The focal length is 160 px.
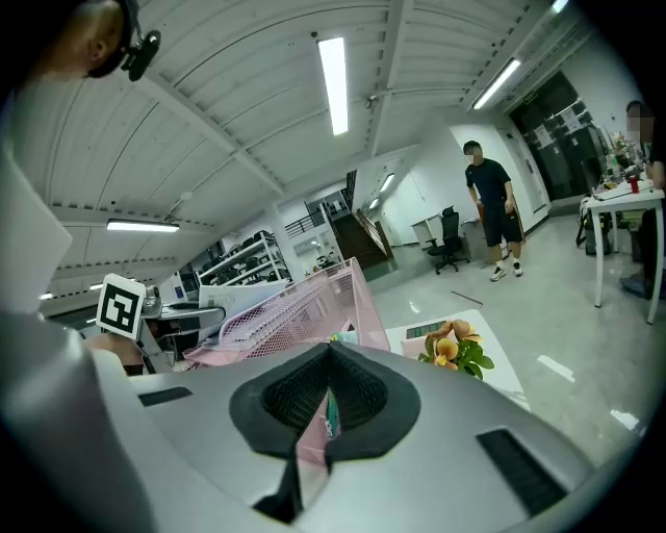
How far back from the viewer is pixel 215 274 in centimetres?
322.5

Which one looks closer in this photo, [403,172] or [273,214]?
[273,214]

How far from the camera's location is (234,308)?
0.253 meters

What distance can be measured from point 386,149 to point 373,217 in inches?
107.79

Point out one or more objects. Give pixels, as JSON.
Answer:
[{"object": "organizer", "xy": [302, 308]}]

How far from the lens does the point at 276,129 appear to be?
159.5cm

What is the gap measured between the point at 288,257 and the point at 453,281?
3009 millimetres

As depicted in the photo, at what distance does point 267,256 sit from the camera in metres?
2.907

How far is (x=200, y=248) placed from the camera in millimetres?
3338

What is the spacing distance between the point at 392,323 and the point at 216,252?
640.0 cm

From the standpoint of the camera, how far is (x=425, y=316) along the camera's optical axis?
5.602ft

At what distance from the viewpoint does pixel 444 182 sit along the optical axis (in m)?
2.667

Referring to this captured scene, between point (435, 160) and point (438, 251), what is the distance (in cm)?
196.6

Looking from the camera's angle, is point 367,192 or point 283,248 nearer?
point 283,248

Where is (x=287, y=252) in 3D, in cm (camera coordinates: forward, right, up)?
(316.6, -90.4, 24.4)

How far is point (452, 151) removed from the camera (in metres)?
2.082

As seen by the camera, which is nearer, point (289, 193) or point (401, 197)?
point (289, 193)

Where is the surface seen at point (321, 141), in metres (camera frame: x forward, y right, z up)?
(2.186, -0.172, 2.021)
